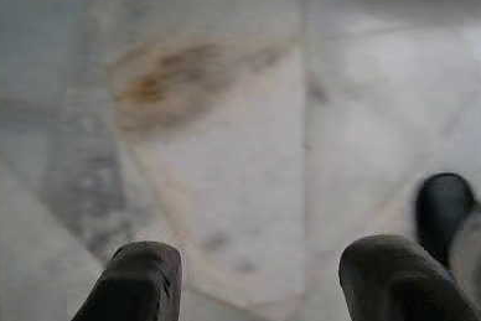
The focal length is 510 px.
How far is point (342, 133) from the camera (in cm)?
59.2
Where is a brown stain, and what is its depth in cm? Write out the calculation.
Location: (174, 84)
Endpoints: (115, 97), (260, 72)
Apparent span = √((260 - 115)² + (97 - 72)²) = 147 px
Actual span ≈ 18.8 cm
Depth = focal length · actual span / apparent span = 510 · 18.8 / 147 = 65.2 cm
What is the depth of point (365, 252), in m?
0.096
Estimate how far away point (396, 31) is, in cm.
57.0
